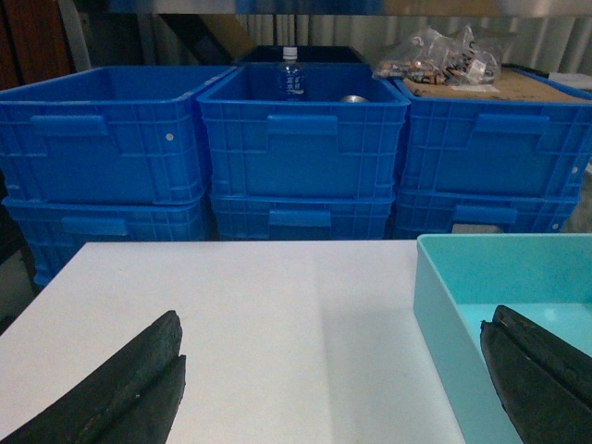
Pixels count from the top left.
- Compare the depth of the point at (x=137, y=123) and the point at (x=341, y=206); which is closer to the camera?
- The point at (x=137, y=123)
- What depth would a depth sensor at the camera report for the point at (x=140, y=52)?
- 113.8 cm
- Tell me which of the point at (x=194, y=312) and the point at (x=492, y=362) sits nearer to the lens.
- The point at (x=492, y=362)
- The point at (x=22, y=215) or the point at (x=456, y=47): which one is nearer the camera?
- The point at (x=22, y=215)
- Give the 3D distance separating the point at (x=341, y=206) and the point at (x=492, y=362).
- 53.1 cm
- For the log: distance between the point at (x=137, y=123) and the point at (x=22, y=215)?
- 26.7 cm
